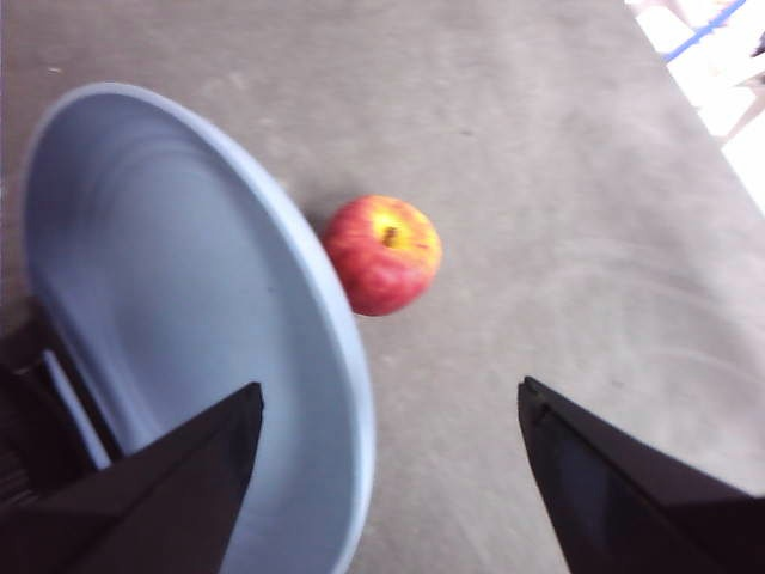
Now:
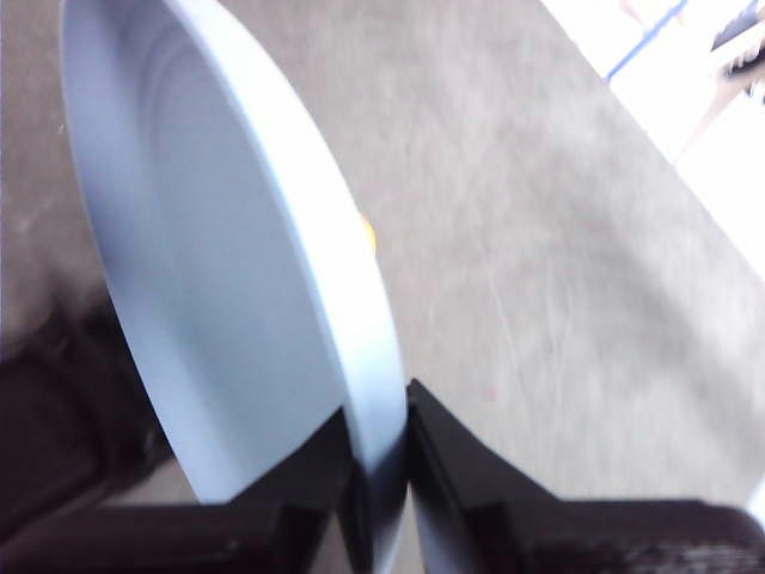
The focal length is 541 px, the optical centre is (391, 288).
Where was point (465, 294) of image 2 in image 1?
[523, 312]
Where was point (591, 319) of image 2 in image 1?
[656, 350]
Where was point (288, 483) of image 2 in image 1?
on the gripper
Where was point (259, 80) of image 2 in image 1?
moved
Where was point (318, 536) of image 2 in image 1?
on the gripper
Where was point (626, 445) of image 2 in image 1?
hidden
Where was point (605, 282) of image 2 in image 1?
[671, 307]
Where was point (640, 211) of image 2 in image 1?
[706, 226]
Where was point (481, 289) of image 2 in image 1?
[540, 308]
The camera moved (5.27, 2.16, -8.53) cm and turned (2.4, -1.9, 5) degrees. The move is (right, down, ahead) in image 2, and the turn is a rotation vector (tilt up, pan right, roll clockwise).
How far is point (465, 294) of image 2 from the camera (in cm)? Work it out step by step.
Same point in image 1: (523, 312)
Lens distortion: small
With the camera's turn undone = (523, 312) rotated by (-2.4, 1.9, -5) degrees = (545, 323)
Parallax in x = 545 − 465 = 80 px
Pixels from centre = 545 − 391 = 154 px
Depth = (focal length × move right − pixels from centre × move ahead) ÷ parallax = (541 × 5.27 − 154 × (-8.53)) ÷ 80 = (2851.07 − (-1313.62)) ÷ 80 = 4164.69 ÷ 80 = 52.1 cm
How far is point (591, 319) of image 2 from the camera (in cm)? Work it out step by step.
Same point in image 1: (656, 350)
Lens distortion: small
With the camera's turn undone = (656, 350) rotated by (-2.4, 1.9, -5) degrees = (685, 350)
Parallax in x = 685 − 591 = 94 px
Pixels from centre = 685 − 391 = 294 px
Depth = (focal length × move right − pixels from centre × move ahead) ÷ parallax = (541 × 5.27 − 294 × (-8.53)) ÷ 94 = (2851.07 − (-2507.82)) ÷ 94 = 5358.89 ÷ 94 = 57.0 cm
